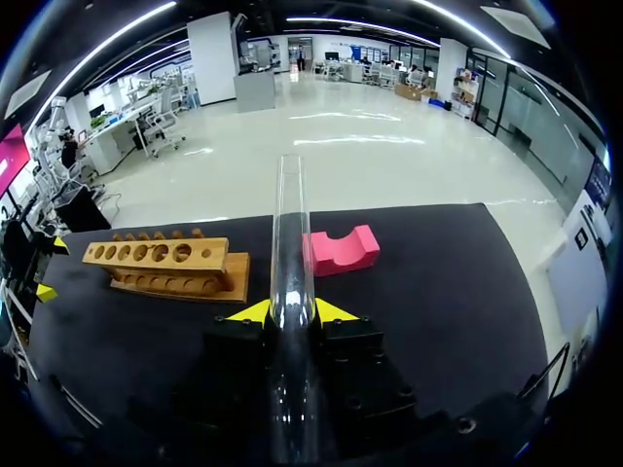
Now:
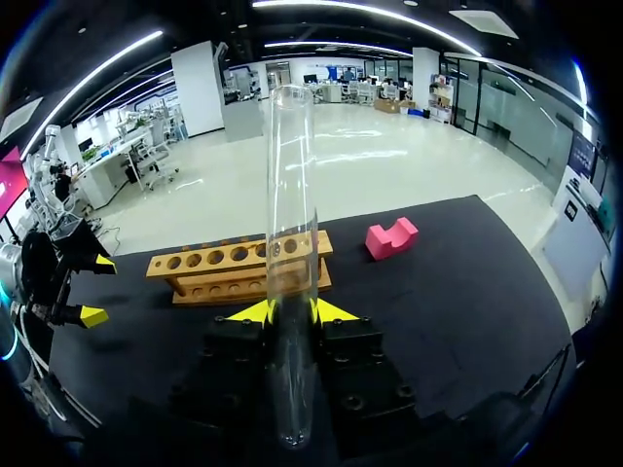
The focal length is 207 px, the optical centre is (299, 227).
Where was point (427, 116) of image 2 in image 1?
[448, 108]
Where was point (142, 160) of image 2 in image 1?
[150, 127]
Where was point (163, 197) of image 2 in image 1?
[167, 166]
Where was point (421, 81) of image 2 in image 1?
[447, 72]
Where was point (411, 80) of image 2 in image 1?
[436, 70]
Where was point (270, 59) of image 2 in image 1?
[292, 33]
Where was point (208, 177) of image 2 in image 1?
[215, 147]
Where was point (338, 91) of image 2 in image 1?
[359, 72]
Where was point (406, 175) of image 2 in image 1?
[417, 165]
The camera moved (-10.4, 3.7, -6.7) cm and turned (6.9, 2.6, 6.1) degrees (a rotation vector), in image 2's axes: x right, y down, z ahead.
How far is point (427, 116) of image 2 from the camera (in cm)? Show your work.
Same point in image 1: (448, 108)
Lens distortion: too large to triangulate
Estimated depth ~ 444.1 cm
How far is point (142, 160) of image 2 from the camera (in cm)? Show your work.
Same point in image 1: (150, 127)
Lens distortion: too large to triangulate
Estimated depth ~ 238.0 cm
